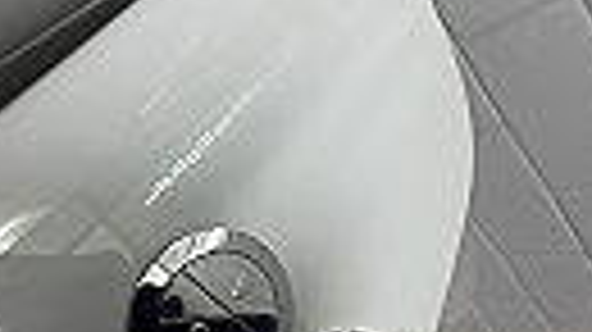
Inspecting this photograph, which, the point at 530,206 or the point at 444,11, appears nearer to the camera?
the point at 444,11

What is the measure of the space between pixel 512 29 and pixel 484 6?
0.025m

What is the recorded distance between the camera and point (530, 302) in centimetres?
48.1

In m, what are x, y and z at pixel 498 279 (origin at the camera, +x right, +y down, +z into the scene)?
(0.236, 0.134, 0.487)

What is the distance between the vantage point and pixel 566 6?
28.2 centimetres

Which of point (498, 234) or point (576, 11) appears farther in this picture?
point (498, 234)

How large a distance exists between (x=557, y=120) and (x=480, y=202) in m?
0.120

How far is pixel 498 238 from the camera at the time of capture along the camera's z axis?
0.444 m

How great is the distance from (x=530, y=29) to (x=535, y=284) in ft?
0.956

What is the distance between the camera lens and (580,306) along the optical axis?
0.444 m

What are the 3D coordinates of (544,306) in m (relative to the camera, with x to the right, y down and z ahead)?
(0.280, 0.161, 0.473)

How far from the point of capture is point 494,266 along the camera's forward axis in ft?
1.557

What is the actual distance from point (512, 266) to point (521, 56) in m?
0.250

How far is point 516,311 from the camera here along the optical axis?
1.659 feet

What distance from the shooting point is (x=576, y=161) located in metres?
0.344

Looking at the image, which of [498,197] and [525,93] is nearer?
[525,93]

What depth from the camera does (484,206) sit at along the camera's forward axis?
0.427 meters
